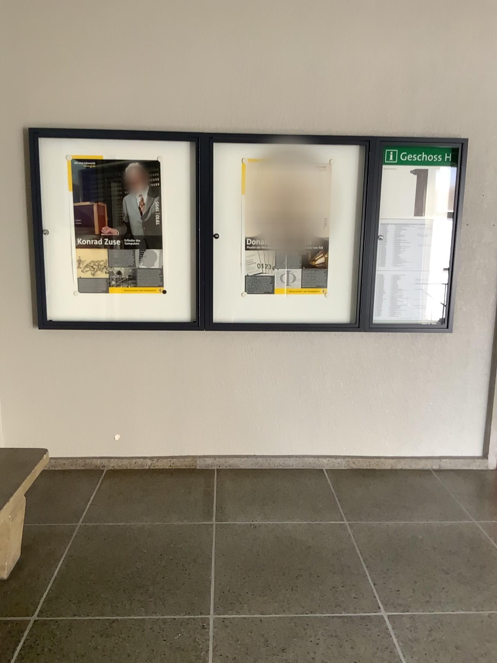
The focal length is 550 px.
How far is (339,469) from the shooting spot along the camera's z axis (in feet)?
11.3

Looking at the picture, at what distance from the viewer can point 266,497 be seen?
307 cm

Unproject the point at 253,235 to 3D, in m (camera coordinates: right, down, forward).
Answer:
(0.02, -0.55, 3.24)

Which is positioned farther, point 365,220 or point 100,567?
point 365,220

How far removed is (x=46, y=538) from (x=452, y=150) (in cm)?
300

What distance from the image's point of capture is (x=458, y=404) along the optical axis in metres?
3.49

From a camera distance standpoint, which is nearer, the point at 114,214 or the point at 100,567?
the point at 100,567

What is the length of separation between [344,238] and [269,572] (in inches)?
74.0

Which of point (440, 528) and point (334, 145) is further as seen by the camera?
point (334, 145)

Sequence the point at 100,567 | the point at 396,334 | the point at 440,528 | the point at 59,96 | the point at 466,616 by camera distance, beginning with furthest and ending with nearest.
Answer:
the point at 396,334
the point at 59,96
the point at 440,528
the point at 100,567
the point at 466,616

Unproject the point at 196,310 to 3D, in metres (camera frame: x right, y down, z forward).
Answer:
(-0.32, -0.11, 3.31)

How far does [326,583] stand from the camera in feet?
7.68

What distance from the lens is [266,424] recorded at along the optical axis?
3.46 metres

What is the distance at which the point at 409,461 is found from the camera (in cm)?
352

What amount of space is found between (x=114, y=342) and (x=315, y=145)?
1.65 metres

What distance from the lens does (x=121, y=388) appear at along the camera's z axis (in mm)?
3367

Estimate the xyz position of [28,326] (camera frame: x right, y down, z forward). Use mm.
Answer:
(-1308, -19, 3271)

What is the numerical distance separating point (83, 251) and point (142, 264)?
1.14 ft

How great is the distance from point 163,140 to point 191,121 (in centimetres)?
19

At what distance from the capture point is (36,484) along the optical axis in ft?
10.5

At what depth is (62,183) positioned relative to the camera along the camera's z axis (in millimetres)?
3139

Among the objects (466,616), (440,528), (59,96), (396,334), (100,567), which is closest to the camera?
(466,616)

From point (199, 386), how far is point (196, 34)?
200 cm
